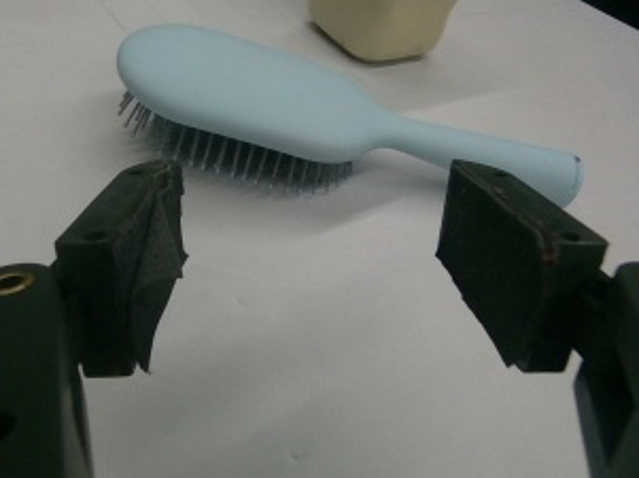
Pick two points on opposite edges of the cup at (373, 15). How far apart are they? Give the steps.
Actual span ≈ 9.5 cm
Opposite edges: (311, 15), (448, 15)
Apparent span = 448 - 311 = 137 px
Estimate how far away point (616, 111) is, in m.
0.349
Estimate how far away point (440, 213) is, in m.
0.229
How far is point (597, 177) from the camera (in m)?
0.279
